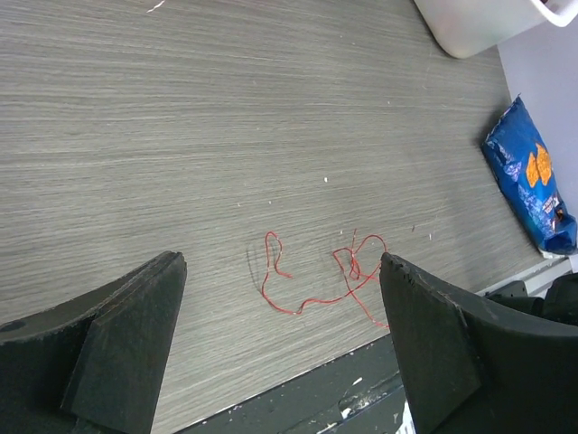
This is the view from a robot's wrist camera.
What's nearer the camera in this picture, pixel column 185, row 390 or pixel column 380, row 80? pixel column 185, row 390
Work out how far pixel column 510, row 378 is from the camera's viewpoint. In inches, please. 2.5 inches
How far does pixel column 370, row 101 lie from the point of view of this shot (inches)? 18.4 inches
